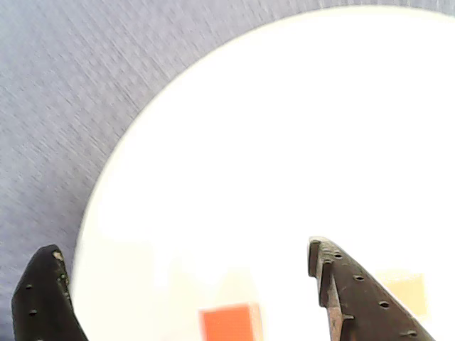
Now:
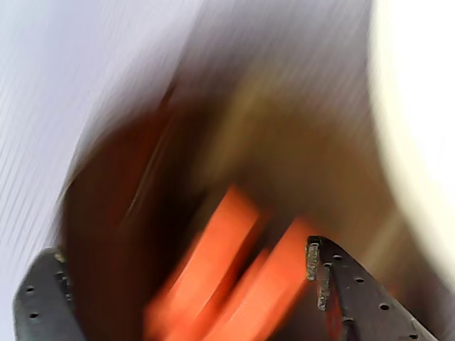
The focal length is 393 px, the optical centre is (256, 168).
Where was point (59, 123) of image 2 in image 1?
out of view
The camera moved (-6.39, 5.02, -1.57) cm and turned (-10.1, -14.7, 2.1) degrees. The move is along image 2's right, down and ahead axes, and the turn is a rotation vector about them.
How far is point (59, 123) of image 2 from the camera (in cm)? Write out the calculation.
Match in image 1: out of view, so can't triangulate
Depth by eye: about 19.8 cm
